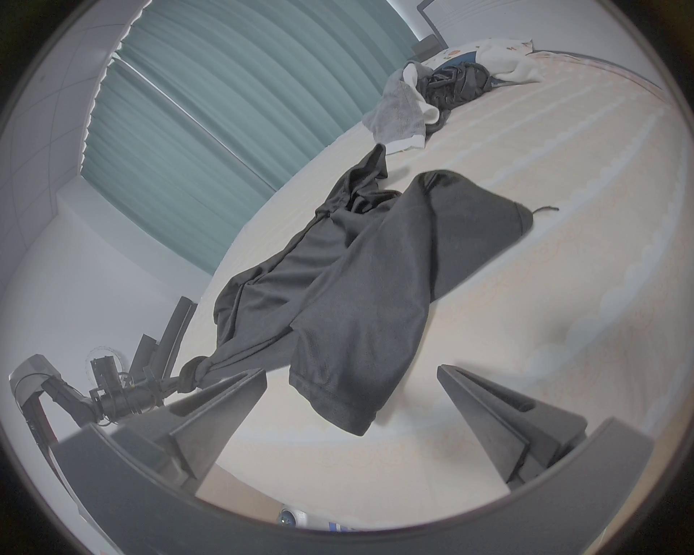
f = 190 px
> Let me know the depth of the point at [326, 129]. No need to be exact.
about 123 centimetres
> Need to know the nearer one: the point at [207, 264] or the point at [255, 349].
the point at [255, 349]
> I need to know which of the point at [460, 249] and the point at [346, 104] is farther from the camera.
the point at [346, 104]
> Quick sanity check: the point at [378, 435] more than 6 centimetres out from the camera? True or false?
true
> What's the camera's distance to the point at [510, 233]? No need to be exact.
about 11 centimetres
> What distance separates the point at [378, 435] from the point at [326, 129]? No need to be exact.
about 171 centimetres
